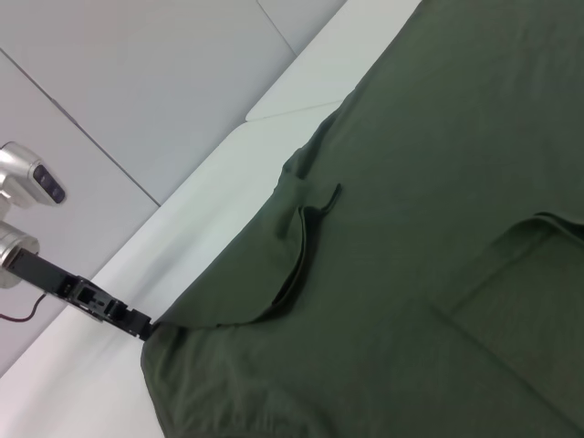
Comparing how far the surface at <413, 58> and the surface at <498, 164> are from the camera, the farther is the surface at <413, 58>.
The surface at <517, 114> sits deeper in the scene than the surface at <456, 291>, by 9.7 cm.
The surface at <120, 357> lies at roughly 60.3 cm from the camera.
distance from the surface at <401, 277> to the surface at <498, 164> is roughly 11.4 cm
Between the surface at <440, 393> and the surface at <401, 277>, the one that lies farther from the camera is the surface at <401, 277>.
